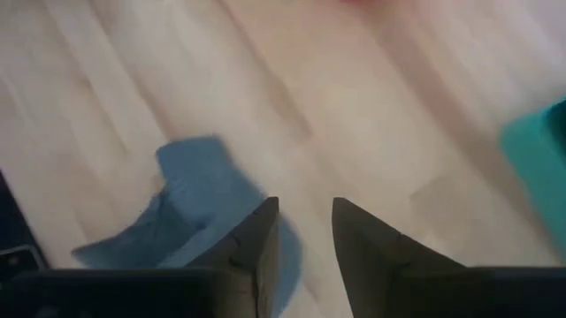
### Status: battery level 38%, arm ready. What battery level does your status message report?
My battery level is reported as 38%.

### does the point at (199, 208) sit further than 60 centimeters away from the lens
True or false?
False.

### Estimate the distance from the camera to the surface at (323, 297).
29.4 centimeters.

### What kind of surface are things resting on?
A light wood-look surface

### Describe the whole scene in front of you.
A crumpled blue-grey piece of fabric lies on a pale wooden surface, close to the dark jaws of your gripper. A teal object with a dark interior is partly visible at the right edge, a bit of something red shows at the top, and something dark sits at the left edge. The view is somewhat blurry.

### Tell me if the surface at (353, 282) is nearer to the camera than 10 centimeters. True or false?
True.

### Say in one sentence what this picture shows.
Your dark gripper is above a light wood-look surface with a crumpled blue-grey cloth item on it and a teal object at the right edge.

